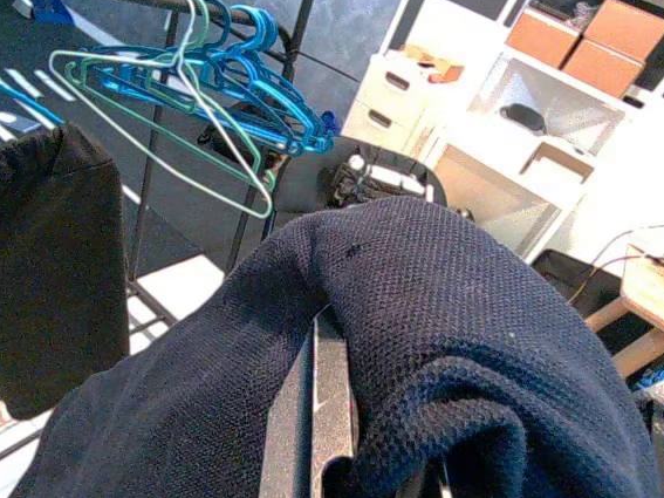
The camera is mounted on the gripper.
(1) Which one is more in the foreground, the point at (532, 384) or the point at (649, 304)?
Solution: The point at (532, 384)
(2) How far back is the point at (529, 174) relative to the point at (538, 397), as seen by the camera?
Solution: 158.5 cm
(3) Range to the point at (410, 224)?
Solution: 10.3 cm
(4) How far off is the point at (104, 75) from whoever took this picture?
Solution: 63.7 cm
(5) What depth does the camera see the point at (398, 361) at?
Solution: 7.1 cm
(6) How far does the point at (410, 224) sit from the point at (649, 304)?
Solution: 114.2 cm
